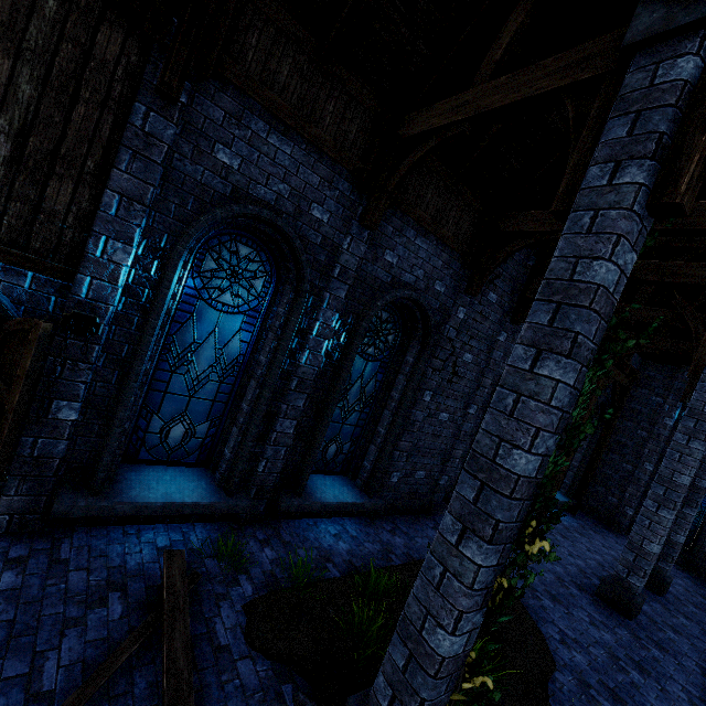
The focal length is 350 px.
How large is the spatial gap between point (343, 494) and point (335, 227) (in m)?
4.93

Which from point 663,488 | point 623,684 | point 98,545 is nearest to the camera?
point 98,545

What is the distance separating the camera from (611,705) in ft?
16.7

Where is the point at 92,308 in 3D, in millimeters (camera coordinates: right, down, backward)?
(-2965, -508, -4012)

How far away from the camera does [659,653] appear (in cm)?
684

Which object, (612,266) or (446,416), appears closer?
(612,266)

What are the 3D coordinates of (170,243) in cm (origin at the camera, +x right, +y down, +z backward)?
(-224, -135, -433)

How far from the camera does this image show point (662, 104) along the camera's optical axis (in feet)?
8.64

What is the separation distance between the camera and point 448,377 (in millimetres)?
8055

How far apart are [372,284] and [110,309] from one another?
3.84 m

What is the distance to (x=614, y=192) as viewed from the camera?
2734 millimetres

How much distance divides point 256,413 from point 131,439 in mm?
1755

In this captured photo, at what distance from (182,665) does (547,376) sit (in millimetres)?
4248

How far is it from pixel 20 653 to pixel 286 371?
155 inches

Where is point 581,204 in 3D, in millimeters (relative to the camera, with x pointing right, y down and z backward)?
(1886, -1222, -2908)

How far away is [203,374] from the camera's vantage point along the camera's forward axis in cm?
537

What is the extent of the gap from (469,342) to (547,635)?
5.56 meters

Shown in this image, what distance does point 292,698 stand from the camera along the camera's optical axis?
355cm

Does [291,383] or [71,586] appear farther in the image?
[291,383]

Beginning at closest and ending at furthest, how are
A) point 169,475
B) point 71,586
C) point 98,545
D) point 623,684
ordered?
point 71,586 < point 98,545 < point 169,475 < point 623,684

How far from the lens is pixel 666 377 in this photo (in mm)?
14367

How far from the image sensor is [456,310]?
7500mm

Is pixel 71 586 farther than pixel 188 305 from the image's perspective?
No
